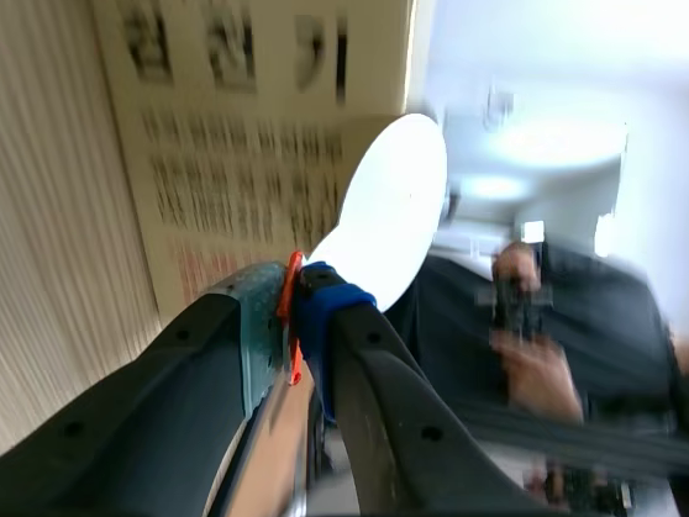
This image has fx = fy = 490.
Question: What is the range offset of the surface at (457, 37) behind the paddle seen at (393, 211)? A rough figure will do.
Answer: 205 centimeters

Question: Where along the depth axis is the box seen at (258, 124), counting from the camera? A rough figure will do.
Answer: 15 centimeters

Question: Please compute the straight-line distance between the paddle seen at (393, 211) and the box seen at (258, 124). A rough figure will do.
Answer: 6 centimeters

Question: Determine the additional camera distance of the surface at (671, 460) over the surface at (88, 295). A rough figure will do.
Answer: 58 centimeters

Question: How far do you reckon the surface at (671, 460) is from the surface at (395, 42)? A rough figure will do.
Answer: 88 centimeters

